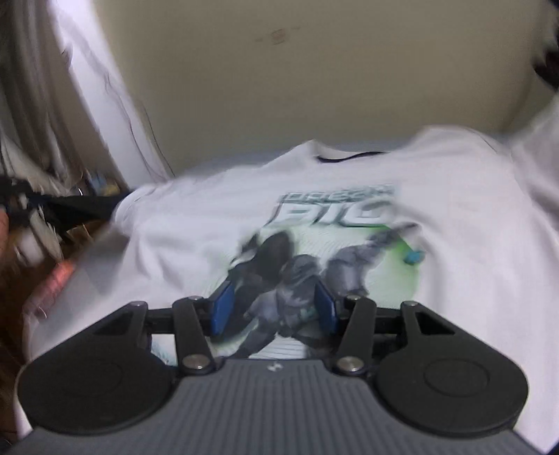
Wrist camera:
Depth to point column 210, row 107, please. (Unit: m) Its depth is about 0.558 metres.
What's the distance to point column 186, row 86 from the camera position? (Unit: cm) I'd say 54.8 centimetres.
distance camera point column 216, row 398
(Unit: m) It's about 0.044 metres away.
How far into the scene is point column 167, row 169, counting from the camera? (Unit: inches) Around 29.0 inches.
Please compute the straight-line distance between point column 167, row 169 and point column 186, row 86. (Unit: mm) Roughly 278 millimetres in a straight line.
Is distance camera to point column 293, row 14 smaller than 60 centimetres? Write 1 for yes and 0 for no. 1
